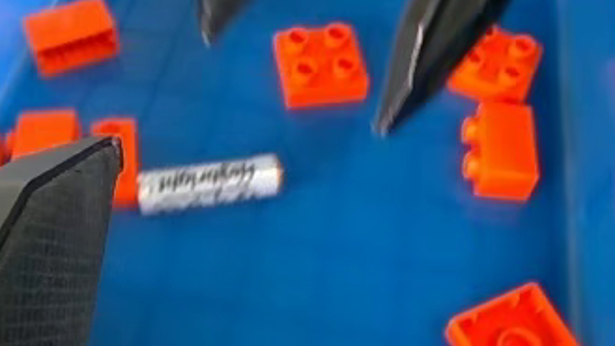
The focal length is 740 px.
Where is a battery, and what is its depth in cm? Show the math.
Position in the image: (242, 178)
Endpoints: (139, 193), (283, 173)
Size in the image = √((283 - 139)² + (193 - 173)²) = 145 px
Physical size ≈ 4.6 cm
Depth = focal length × physical size / size in the image = 740 × 4.6 / 145 = 23.5 cm
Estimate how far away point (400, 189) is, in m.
0.25
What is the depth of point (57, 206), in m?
0.08
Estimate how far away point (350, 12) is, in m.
0.30
